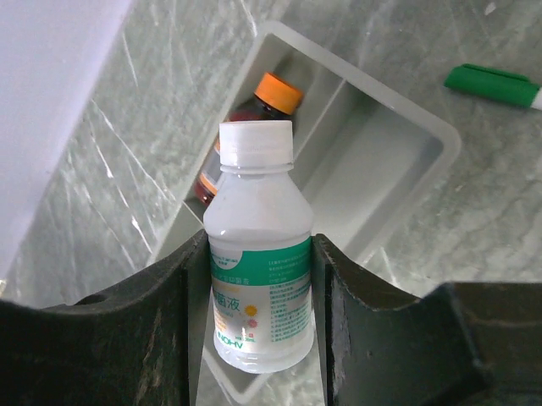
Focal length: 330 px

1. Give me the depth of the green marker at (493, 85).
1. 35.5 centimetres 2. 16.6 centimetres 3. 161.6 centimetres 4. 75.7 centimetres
2. 16.6 centimetres
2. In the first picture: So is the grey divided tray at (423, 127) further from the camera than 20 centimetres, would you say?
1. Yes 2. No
2. No
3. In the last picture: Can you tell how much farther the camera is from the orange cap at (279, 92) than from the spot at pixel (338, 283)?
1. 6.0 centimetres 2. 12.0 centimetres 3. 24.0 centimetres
2. 12.0 centimetres
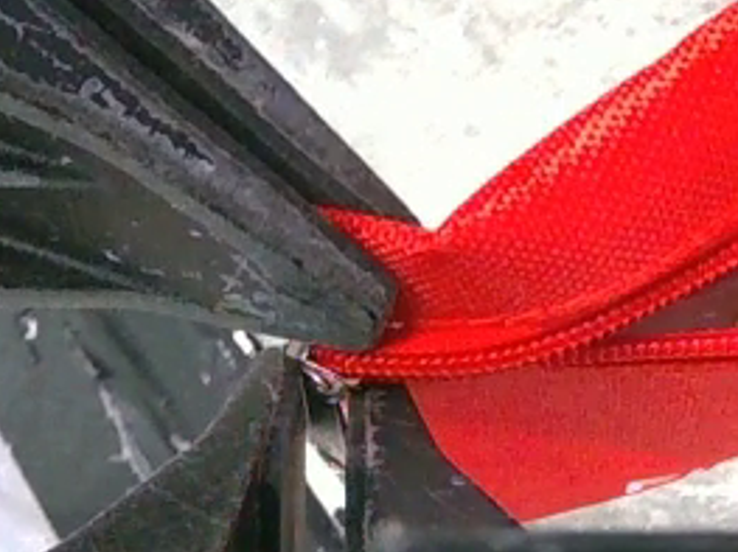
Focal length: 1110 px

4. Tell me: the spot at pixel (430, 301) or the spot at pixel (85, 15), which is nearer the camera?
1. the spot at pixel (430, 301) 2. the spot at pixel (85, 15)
2. the spot at pixel (85, 15)
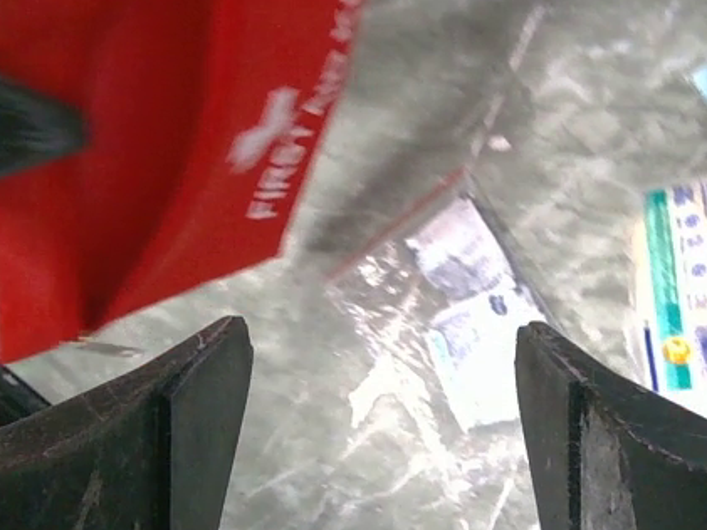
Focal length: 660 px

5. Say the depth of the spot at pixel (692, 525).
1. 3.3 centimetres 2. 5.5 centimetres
2. 5.5 centimetres
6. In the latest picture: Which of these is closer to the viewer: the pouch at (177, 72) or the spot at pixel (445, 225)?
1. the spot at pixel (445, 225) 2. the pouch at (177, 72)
2. the pouch at (177, 72)
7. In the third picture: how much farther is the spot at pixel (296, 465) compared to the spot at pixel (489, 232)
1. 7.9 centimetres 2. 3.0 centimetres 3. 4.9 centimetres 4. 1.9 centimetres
3. 4.9 centimetres
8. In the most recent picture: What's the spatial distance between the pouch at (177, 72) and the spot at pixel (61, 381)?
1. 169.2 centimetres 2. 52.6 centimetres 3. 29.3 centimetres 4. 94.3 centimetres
3. 29.3 centimetres
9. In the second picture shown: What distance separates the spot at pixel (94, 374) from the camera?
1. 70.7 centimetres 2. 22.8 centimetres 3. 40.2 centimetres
3. 40.2 centimetres
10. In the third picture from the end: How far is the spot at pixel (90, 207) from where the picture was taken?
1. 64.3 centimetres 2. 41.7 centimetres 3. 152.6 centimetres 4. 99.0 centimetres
2. 41.7 centimetres
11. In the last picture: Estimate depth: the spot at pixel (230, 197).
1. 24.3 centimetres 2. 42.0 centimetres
1. 24.3 centimetres
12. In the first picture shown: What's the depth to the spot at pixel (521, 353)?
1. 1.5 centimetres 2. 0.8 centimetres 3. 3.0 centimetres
3. 3.0 centimetres
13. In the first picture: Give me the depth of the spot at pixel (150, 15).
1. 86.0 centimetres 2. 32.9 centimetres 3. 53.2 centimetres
2. 32.9 centimetres
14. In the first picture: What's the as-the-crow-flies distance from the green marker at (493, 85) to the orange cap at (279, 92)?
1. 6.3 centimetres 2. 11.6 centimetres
2. 11.6 centimetres
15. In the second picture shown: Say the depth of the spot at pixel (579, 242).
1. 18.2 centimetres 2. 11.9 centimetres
2. 11.9 centimetres
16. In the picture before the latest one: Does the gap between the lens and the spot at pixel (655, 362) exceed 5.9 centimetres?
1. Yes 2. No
1. Yes
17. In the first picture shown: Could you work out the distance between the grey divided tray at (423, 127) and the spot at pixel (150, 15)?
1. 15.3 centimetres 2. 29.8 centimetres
2. 29.8 centimetres
